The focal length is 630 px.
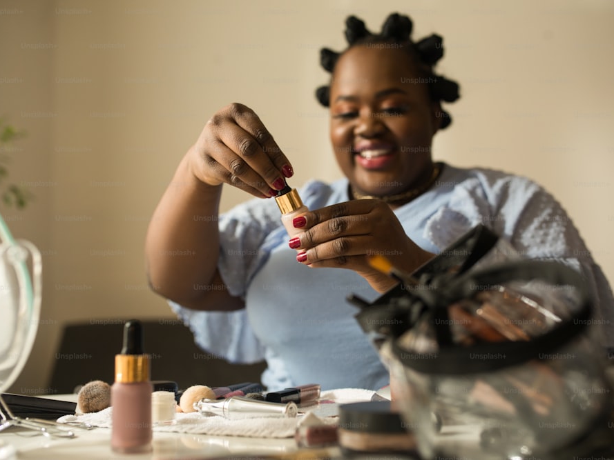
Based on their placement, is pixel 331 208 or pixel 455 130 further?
pixel 455 130

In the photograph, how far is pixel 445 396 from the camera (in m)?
0.31

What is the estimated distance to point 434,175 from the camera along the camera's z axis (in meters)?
1.00

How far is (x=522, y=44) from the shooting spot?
181 cm

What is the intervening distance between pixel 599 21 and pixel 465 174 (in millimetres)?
1119

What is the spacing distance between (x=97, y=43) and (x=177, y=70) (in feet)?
0.95

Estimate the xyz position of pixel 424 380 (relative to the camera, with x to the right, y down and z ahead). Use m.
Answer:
(0.06, 0.07, 0.31)

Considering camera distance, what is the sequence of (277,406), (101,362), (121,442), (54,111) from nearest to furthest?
(121,442), (277,406), (101,362), (54,111)

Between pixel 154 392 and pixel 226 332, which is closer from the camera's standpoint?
pixel 154 392

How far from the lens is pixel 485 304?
33cm

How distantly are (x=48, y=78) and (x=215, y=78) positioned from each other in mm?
545

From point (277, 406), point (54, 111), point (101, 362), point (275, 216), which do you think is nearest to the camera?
point (277, 406)

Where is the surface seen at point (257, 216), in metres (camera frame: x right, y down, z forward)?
(-0.08, -0.02, 1.01)

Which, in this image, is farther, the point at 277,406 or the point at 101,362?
the point at 101,362

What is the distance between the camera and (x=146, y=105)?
1978 millimetres

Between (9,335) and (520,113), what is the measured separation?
1.64 meters

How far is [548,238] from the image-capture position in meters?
0.84

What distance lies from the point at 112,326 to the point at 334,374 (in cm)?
106

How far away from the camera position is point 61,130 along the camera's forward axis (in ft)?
6.64

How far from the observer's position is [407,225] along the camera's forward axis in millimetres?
901

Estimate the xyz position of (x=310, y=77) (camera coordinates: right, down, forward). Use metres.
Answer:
(0.01, -0.45, 1.87)

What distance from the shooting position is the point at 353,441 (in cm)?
39

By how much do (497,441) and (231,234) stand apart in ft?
2.24
